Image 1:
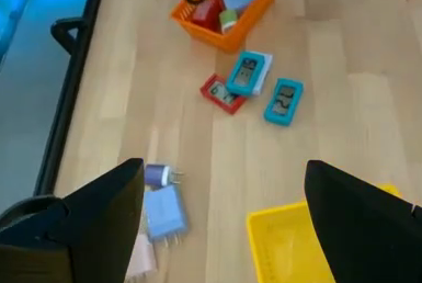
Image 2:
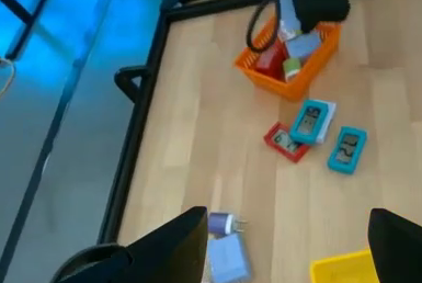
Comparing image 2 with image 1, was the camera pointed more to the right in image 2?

No.

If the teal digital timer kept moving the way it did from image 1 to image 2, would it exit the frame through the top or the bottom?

The bottom.

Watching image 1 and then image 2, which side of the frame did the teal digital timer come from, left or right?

Left.

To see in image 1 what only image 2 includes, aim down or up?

Up.

